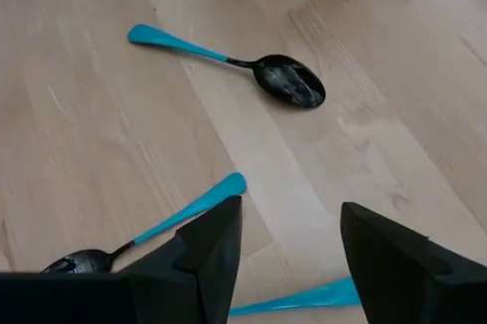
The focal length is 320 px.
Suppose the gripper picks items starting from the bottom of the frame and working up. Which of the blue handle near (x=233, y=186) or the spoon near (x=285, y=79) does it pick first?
The blue handle.
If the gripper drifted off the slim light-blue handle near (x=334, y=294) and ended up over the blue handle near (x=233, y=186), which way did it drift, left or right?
Left.
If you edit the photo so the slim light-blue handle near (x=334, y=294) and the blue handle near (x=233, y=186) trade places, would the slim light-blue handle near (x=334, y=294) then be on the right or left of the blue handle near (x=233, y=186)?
Left.
